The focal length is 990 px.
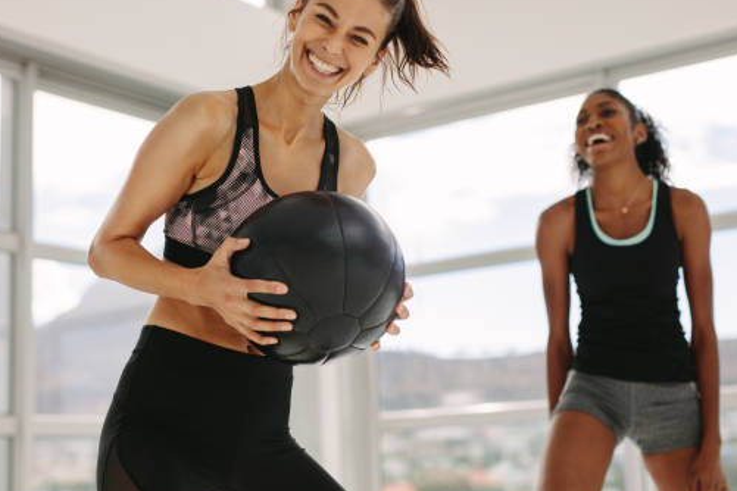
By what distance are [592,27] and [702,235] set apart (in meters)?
1.83

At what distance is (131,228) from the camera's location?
1.70 meters

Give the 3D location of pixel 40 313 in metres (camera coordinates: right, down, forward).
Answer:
(-1.57, 0.33, 4.76)

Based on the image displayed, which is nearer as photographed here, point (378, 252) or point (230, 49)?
point (378, 252)

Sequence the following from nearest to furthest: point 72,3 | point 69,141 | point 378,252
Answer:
point 378,252
point 72,3
point 69,141

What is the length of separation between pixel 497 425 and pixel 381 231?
3.78 meters

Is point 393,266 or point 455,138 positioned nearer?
point 393,266

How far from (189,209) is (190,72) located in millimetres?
3387

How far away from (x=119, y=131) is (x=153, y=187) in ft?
12.6

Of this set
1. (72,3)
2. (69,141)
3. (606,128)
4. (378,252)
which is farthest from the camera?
(69,141)

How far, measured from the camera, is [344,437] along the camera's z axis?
5.84 m

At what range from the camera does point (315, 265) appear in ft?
5.25

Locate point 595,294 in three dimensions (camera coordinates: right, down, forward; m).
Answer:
(0.68, 0.15, 3.01)

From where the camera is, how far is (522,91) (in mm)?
5438

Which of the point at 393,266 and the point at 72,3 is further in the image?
the point at 72,3

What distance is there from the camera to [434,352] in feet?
18.5

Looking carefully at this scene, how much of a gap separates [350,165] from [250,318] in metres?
0.59

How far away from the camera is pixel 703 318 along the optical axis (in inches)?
119

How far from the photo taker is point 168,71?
4932 mm

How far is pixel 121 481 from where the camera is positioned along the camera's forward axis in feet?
5.22

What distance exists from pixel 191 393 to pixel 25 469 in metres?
3.16

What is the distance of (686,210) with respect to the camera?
3101 millimetres

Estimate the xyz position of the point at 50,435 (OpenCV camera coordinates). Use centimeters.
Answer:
(-150, 90, 468)
